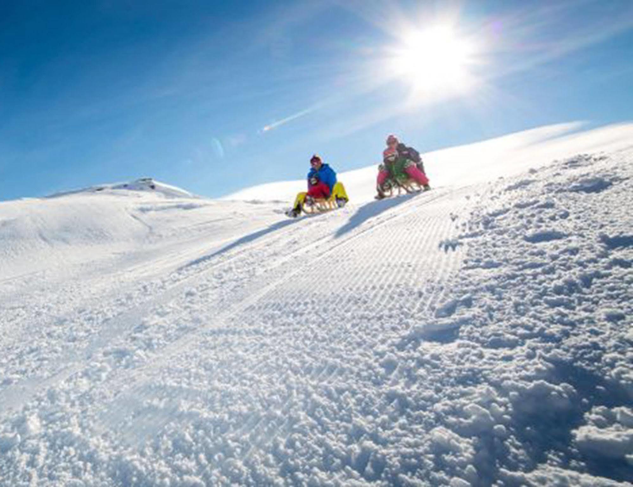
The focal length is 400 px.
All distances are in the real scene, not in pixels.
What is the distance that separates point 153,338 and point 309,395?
6.15 ft

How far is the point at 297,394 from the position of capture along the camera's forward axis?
214cm

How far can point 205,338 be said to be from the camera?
312 centimetres

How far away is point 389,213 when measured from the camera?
6.61m

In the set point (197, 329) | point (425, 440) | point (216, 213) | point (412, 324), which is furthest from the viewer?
point (216, 213)

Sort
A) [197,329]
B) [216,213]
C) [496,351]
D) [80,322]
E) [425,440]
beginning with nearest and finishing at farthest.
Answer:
1. [425,440]
2. [496,351]
3. [197,329]
4. [80,322]
5. [216,213]

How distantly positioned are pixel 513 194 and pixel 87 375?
15.6 ft

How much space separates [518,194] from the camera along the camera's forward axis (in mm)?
4734

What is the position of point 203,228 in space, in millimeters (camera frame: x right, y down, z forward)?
(-3401, -451, 11938)

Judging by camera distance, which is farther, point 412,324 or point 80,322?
point 80,322

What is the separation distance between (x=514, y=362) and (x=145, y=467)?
1847mm

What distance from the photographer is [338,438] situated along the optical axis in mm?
1806

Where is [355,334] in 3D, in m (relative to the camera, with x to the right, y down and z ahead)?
(0.25, 0.59, 2.58)

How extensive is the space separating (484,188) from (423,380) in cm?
491

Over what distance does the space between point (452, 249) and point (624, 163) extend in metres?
2.60

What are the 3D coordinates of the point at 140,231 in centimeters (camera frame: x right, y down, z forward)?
(-557, -40, 1258)

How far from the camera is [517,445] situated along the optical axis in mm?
1546

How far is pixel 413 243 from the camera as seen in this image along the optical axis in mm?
4137

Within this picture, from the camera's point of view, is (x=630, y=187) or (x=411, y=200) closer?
(x=630, y=187)

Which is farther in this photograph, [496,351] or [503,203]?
[503,203]

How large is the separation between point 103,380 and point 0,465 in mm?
742

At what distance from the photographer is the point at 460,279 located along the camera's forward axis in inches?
114

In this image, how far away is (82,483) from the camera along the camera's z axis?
6.31 ft
